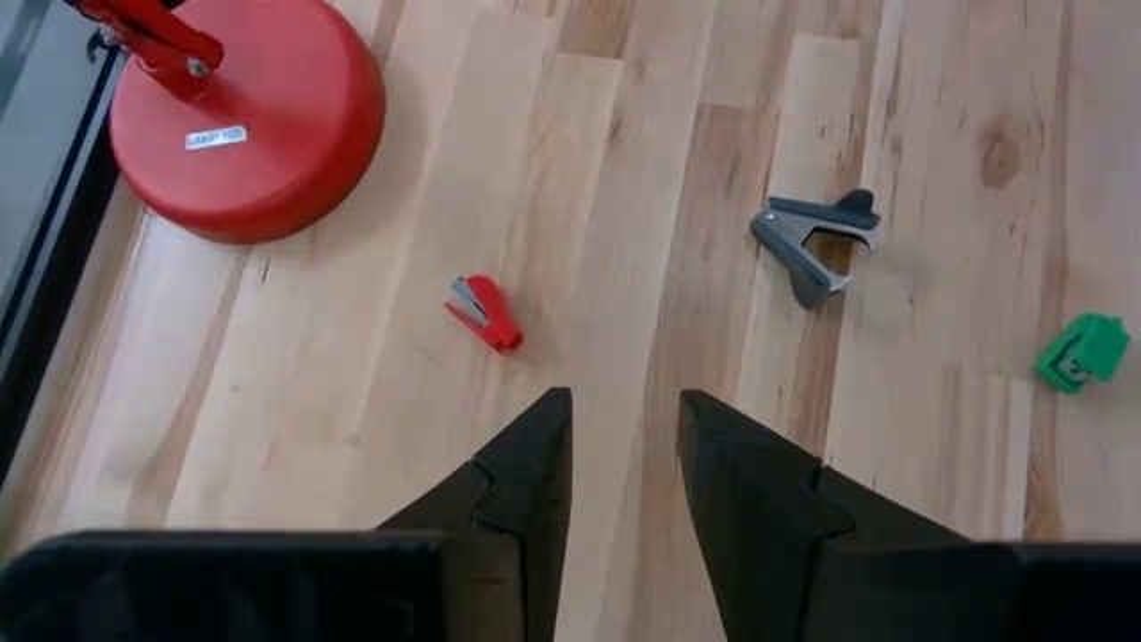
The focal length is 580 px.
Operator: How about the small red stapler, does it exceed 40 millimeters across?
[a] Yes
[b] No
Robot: b
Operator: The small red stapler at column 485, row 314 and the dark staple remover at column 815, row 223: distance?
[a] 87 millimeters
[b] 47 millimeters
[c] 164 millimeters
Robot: c
